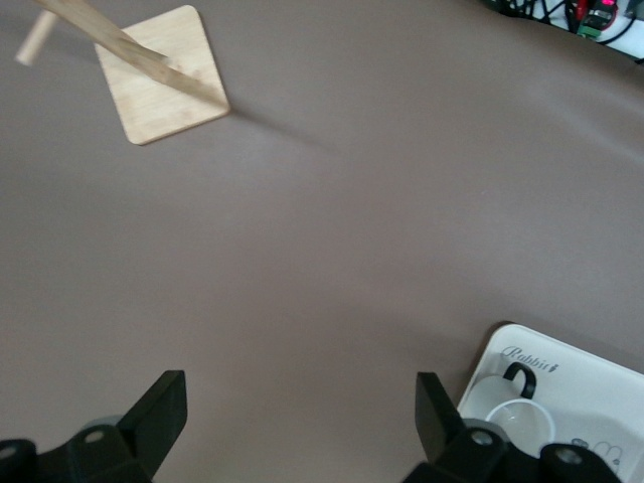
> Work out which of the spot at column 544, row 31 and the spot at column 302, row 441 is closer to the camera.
spot at column 544, row 31
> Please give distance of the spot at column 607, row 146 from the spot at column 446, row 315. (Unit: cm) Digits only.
33.8
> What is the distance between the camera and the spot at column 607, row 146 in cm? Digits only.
56.0
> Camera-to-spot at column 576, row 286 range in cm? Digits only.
58.3
